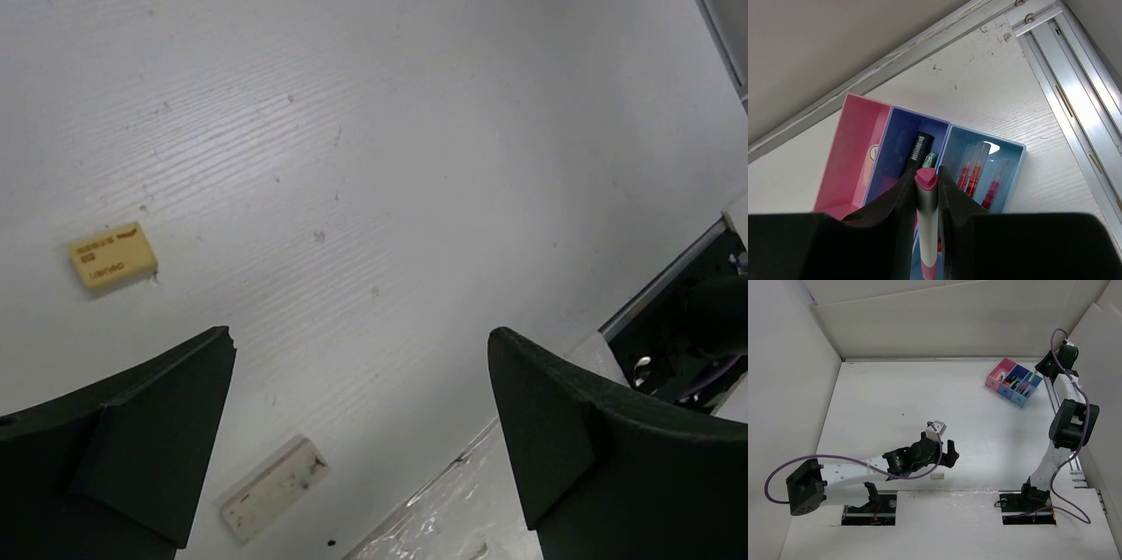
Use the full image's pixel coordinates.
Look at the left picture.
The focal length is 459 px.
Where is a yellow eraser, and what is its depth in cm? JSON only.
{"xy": [112, 257], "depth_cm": 21.0}
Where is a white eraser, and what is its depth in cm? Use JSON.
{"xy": [273, 488], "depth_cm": 23.4}
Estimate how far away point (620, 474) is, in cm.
6.9
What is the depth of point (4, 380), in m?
0.198
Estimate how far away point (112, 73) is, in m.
0.230
